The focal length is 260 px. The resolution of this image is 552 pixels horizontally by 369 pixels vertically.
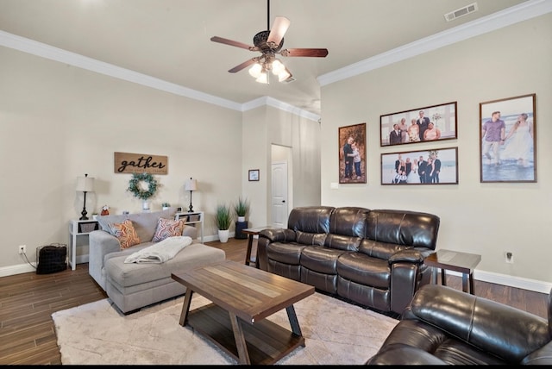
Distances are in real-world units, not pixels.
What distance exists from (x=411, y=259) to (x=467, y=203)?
175 centimetres

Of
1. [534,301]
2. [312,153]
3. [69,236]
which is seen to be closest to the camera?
[534,301]

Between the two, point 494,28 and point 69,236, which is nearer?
point 494,28

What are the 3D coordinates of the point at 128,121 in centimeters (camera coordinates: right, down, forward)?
(-266, -115, 463)

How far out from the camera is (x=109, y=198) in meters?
4.36

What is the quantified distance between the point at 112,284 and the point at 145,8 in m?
3.10

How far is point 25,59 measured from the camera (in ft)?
12.0

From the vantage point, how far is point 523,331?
124 centimetres

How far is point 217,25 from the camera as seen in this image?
3314mm

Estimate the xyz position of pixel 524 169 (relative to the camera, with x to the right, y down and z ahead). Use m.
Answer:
(2.94, -0.18, 3.03)

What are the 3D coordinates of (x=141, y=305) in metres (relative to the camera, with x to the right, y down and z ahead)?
(-1.32, 1.19, 2.51)

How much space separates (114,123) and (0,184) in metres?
1.71

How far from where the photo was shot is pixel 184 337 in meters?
2.07

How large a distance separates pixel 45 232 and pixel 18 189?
0.70 meters

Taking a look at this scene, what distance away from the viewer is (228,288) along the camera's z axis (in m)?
1.99

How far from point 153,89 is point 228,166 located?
7.44ft

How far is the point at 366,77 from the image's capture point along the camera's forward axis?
4367 mm

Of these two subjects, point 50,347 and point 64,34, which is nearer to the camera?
point 50,347

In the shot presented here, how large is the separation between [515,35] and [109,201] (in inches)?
246

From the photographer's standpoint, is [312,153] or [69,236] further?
[312,153]

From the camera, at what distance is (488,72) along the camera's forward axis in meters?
3.28

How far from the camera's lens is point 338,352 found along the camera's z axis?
1899 millimetres

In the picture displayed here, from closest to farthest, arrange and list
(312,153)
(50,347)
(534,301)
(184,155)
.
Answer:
(50,347) → (534,301) → (184,155) → (312,153)
